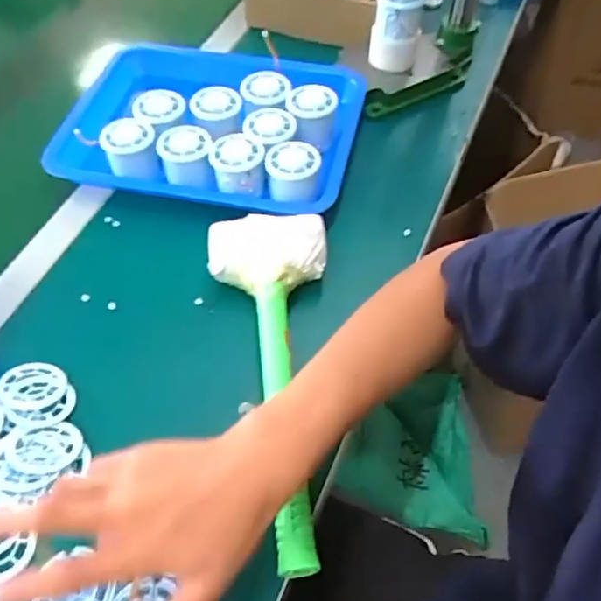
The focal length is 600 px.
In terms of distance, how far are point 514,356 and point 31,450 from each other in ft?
1.257

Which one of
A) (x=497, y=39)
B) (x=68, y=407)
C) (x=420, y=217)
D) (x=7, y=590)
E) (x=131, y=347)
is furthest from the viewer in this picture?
(x=497, y=39)

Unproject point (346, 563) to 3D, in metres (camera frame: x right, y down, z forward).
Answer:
(0.050, 0.288, 0.624)

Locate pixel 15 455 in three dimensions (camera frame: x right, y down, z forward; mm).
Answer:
(-233, 127, 465)

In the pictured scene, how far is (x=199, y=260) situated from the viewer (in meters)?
0.619

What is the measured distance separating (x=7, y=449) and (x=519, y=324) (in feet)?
1.327

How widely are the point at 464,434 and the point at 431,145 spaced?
719 millimetres

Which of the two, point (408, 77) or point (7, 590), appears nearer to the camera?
point (7, 590)

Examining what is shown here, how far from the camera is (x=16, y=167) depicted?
51.82 inches

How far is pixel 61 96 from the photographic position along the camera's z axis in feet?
4.672

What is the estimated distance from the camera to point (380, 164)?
2.363ft

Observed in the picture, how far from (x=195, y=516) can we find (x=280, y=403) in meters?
0.091

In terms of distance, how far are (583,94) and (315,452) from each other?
1.639 meters

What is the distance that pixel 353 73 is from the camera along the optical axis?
779 mm

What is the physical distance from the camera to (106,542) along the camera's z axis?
31.7 cm

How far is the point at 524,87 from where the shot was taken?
63.81 inches

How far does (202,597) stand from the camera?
12.45 inches

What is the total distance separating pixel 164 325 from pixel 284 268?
0.444ft

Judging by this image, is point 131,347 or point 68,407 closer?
point 68,407

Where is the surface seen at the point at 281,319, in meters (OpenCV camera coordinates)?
(-0.018, 0.019, 0.532)

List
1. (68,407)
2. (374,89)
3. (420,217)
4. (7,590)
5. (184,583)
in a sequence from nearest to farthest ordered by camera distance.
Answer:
(184,583) → (7,590) → (68,407) → (420,217) → (374,89)

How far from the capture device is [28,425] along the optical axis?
19.08 inches

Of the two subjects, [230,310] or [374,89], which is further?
[374,89]
